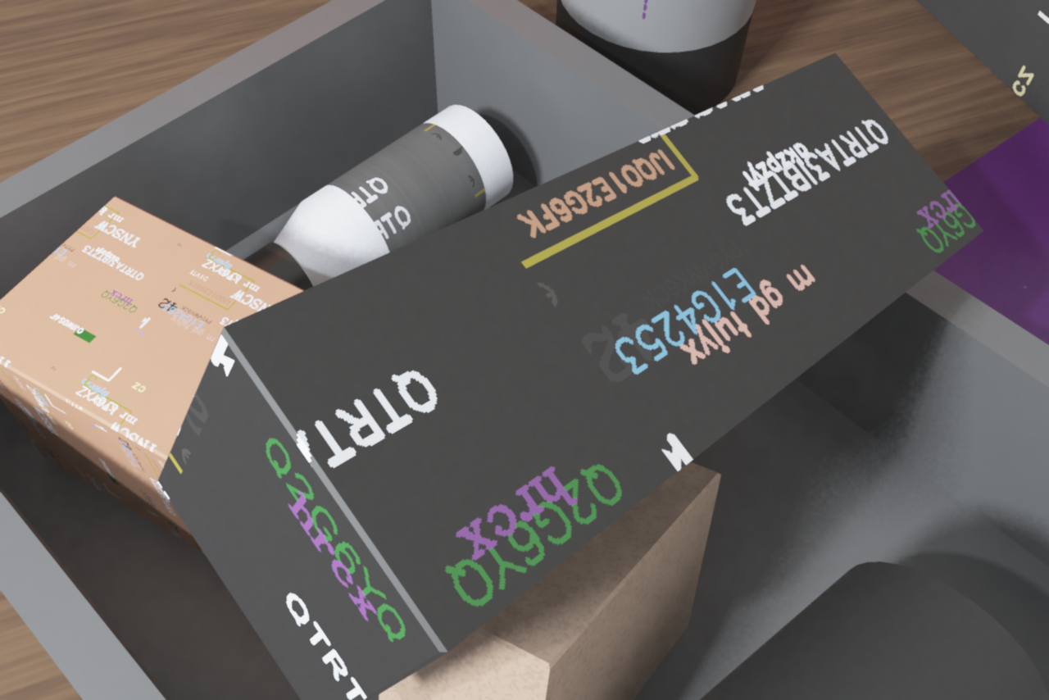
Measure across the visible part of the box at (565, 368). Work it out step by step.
True span ≈ 6.5 cm
Endpoints: (452, 224), (658, 486)
Apparent span = √((658 - 452)² + (486 - 224)²) = 333 px
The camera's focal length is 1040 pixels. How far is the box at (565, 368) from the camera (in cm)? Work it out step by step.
Distance = focal length · true span / apparent span = 1040 · 6.5 / 333 = 20.3 cm
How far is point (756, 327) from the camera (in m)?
0.231
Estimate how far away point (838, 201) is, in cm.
26.6
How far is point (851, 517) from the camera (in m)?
0.358
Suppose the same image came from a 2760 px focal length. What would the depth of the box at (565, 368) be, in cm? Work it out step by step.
Distance = focal length · true span / apparent span = 2760 · 6.5 / 333 = 53.9 cm
